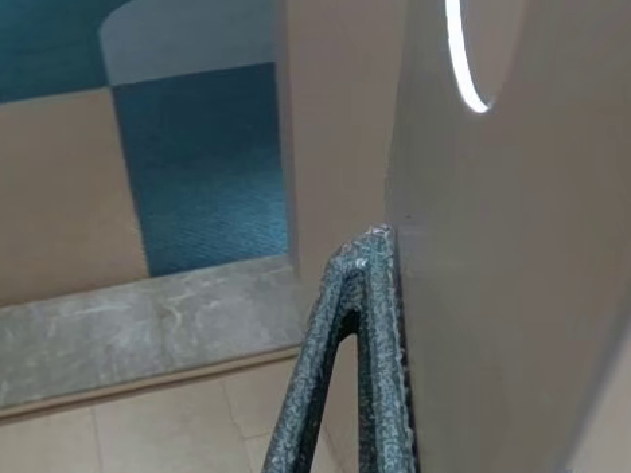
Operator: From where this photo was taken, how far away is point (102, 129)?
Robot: 191.4 cm
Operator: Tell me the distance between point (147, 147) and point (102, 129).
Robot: 13.3 cm
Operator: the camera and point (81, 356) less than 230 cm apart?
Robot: yes
